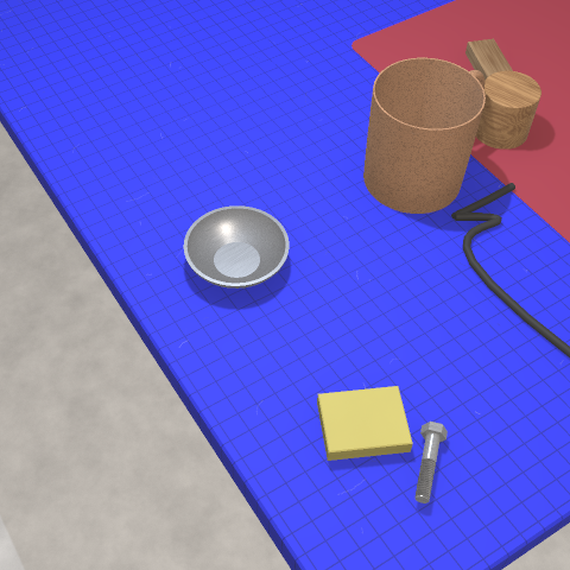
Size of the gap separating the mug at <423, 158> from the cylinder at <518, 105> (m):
0.004
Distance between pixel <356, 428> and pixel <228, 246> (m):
0.199
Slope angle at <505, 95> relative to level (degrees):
0
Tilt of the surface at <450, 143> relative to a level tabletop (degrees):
90
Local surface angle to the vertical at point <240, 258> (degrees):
90
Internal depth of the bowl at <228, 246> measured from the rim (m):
0.019
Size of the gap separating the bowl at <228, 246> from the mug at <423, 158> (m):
0.096
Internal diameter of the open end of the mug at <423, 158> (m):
0.087
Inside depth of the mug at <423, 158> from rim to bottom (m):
0.093
